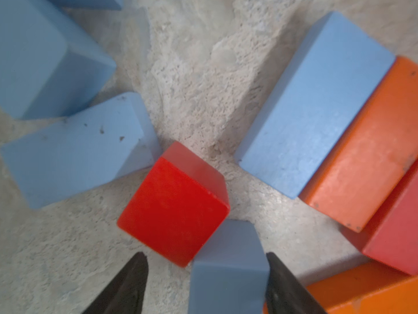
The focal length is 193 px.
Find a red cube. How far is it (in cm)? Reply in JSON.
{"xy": [176, 204], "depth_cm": 6.4}
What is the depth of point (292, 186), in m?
0.077
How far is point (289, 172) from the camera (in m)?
0.076
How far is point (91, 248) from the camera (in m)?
0.100
